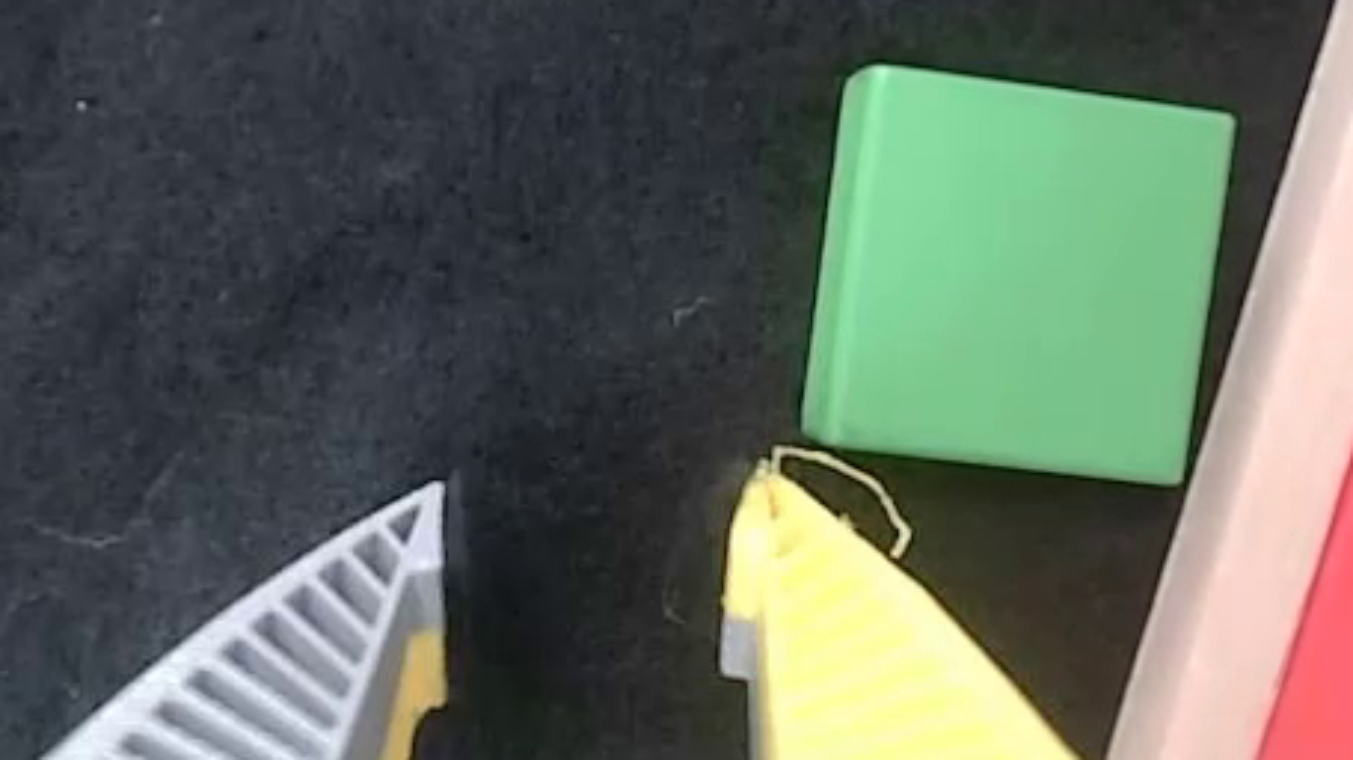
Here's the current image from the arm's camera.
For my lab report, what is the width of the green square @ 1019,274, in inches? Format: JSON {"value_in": 1.4}
